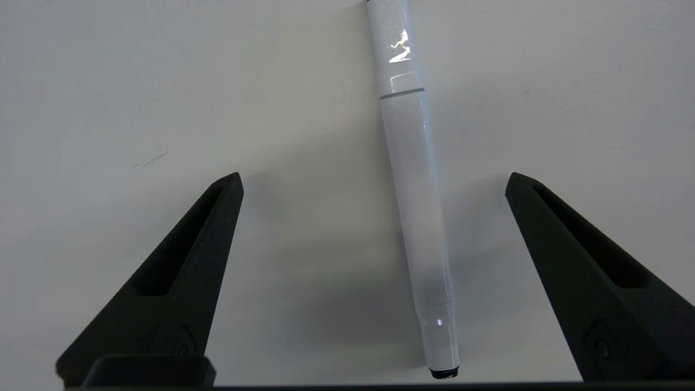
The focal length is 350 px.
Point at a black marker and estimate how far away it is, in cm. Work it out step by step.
Position in the image: (415, 206)
Endpoints: (395, 191), (438, 184)
Apparent size = √((438 - 395)² + (191 - 184)²) = 44 px
Physical size ≈ 1.7 cm
Depth = focal length × physical size / apparent size = 350 × 1.7 / 44 = 13.5 cm
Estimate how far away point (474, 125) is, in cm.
13.6
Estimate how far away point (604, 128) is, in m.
0.133
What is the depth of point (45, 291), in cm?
16.4
